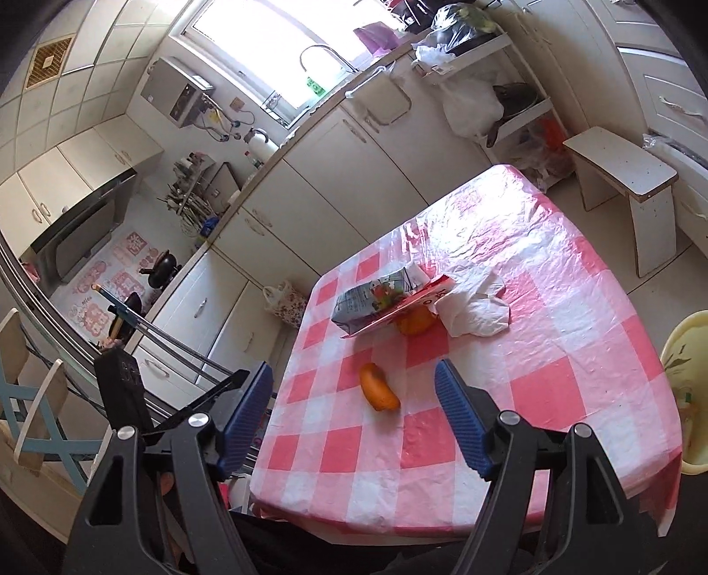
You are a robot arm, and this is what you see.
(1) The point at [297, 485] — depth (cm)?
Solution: 27.3
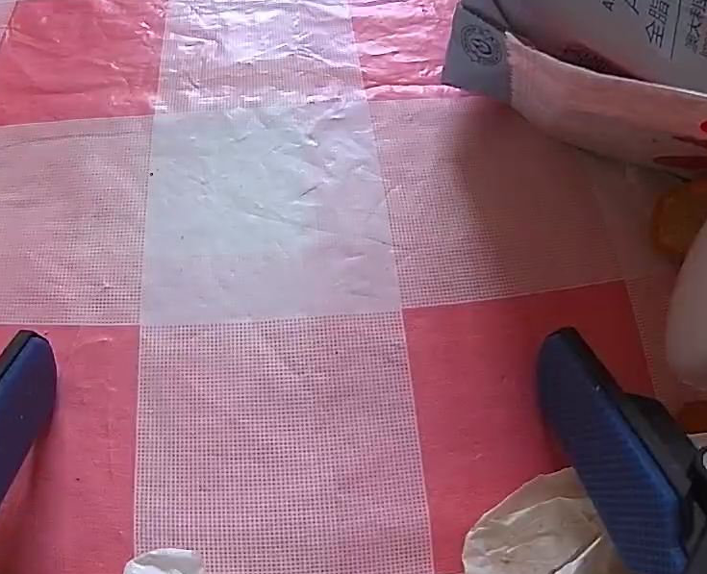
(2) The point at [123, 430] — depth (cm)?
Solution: 11.1
